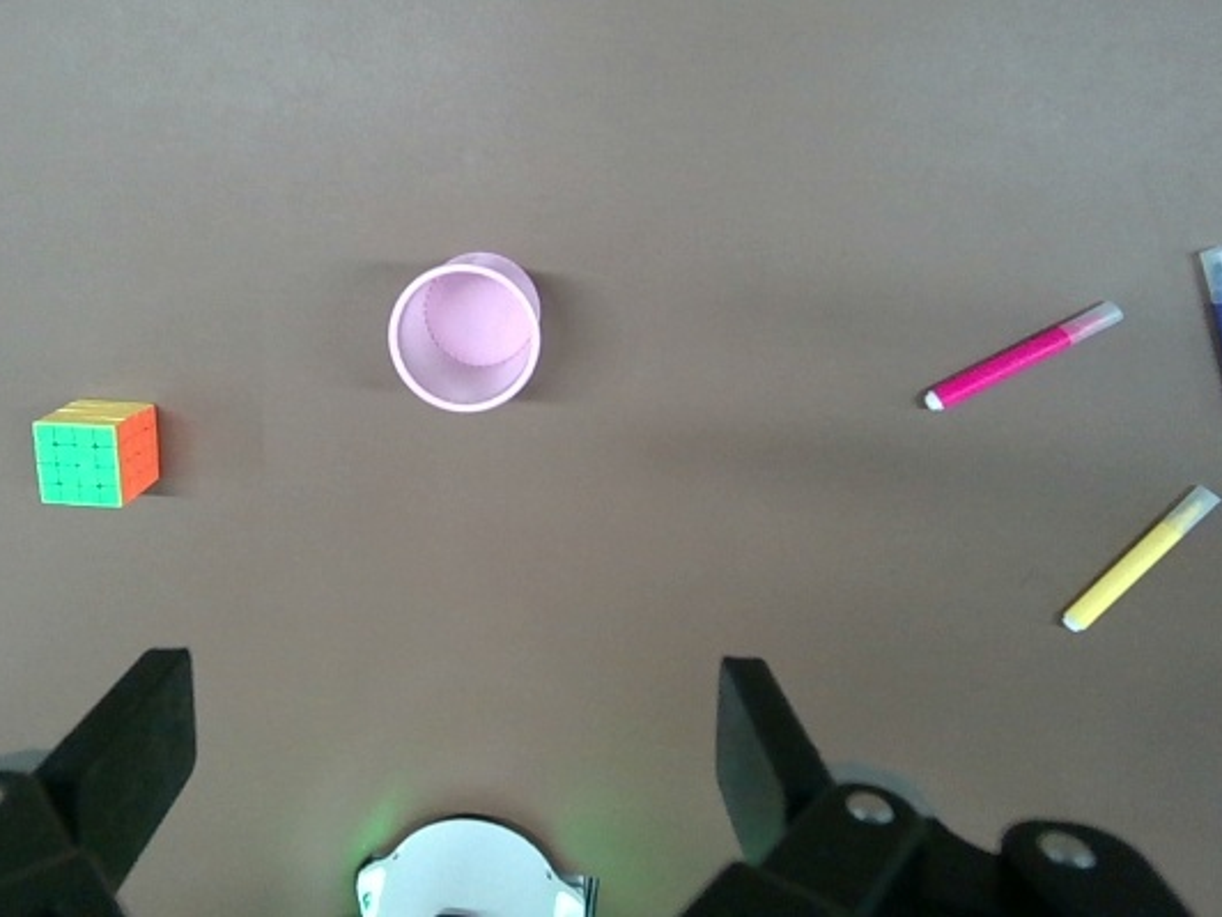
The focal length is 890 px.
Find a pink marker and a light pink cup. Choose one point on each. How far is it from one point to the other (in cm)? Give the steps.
Pink marker: at (1099, 318), depth ≈ 58.8 cm
Light pink cup: at (467, 320), depth ≈ 61.5 cm
Gap in the image plane ≈ 42.2 cm
Depth gap = 61.5 - 58.8 = 2.7 cm
Distance = sqrt(gap in the image plane^2 + depth gap^2) = sqrt(42.2^2 + 2.7^2) = 42.3 cm
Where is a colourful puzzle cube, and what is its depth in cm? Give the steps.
Position in the image: (95, 444)
Edge pixels: (96, 401), (96, 506)
Apparent size = 506 - 401 = 105 px
Actual size ≈ 7.6 cm
Distance from the camera = focal length * actual size / apparent size = 890 * 7.6 / 105 = 64.4 cm
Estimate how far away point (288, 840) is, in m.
0.739
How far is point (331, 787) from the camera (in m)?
0.723
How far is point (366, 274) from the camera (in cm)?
61.9
